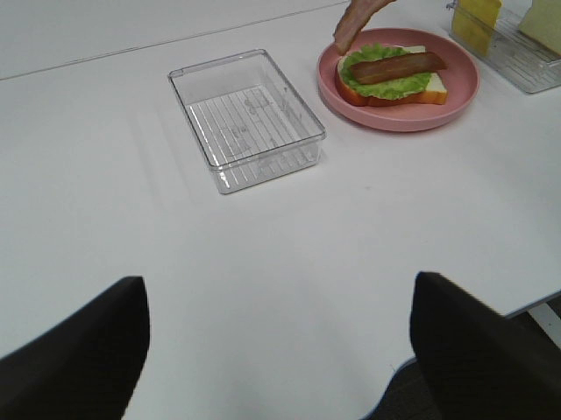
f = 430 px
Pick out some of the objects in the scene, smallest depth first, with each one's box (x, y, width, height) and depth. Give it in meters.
- bread slice: [335, 46, 113, 61], 0.551 m
- green lettuce leaf: [340, 44, 91, 56], 0.551 m
- bacon strip: [349, 52, 98, 32], 0.565 m
- pink plate: [317, 28, 162, 104], 0.578 m
- yellow sponge: [451, 0, 51, 56], 0.620 m

